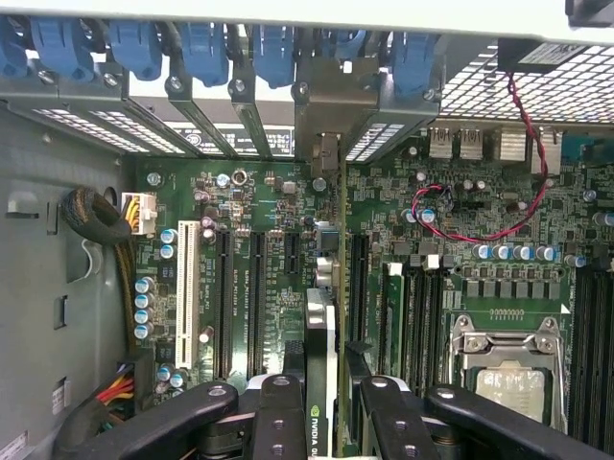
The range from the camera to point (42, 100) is 0.122 meters.
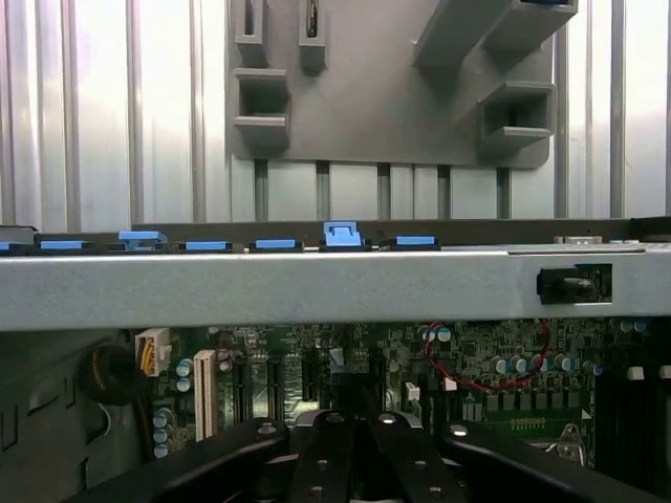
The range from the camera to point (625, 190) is 0.279 meters.
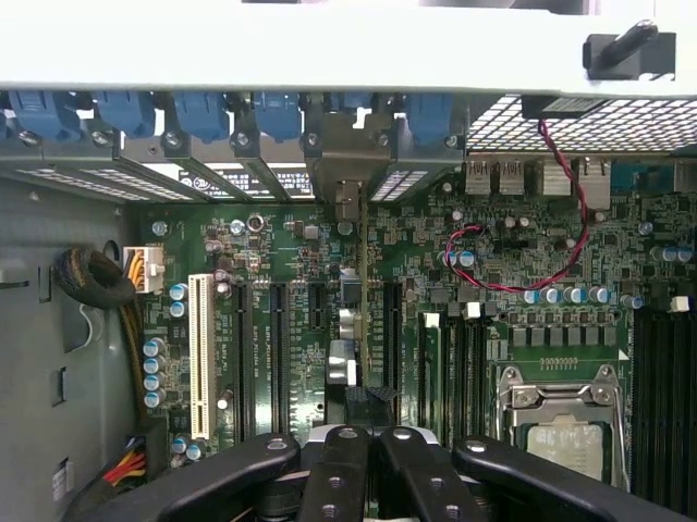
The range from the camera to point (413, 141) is 0.123 meters.
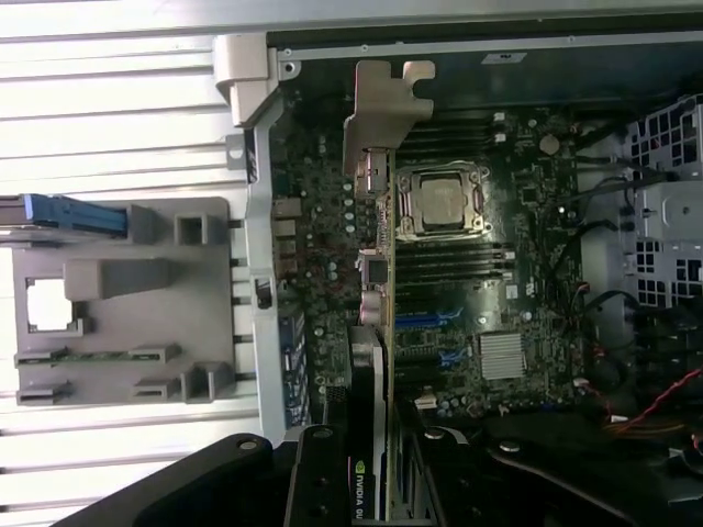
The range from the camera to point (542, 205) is 0.435 meters.
